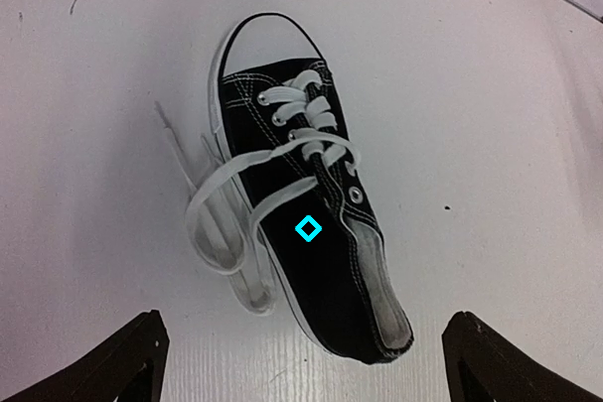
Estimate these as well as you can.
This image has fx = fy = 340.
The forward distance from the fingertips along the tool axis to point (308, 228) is 0.098 meters.
